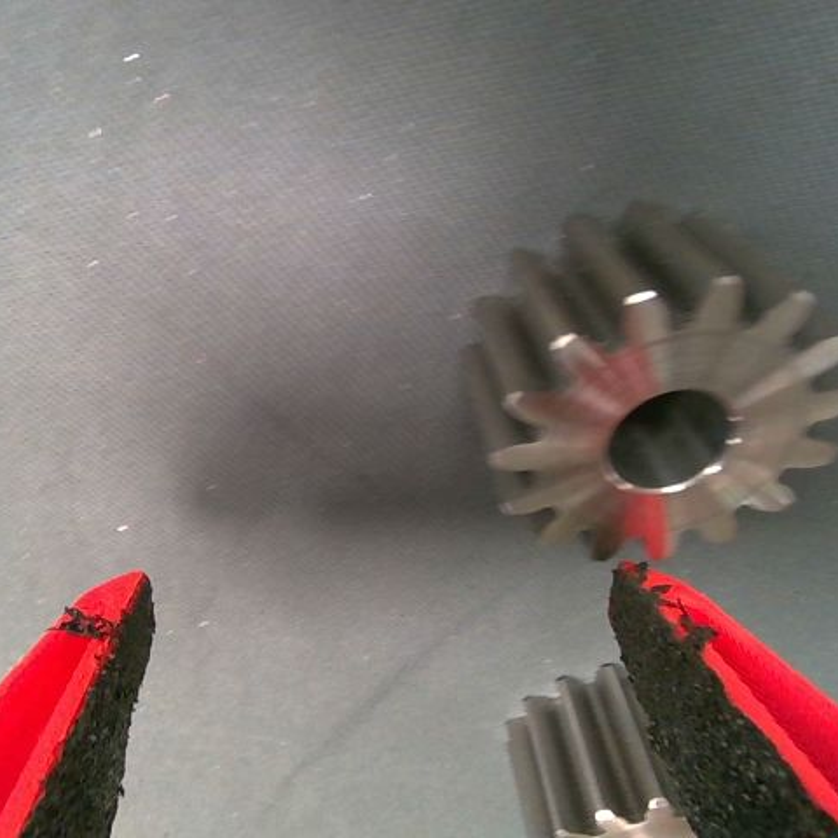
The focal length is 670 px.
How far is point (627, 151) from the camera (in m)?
0.084
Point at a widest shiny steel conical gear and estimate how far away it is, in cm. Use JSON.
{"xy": [641, 384], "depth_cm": 7.6}
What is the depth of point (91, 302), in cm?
9.6
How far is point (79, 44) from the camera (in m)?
0.078
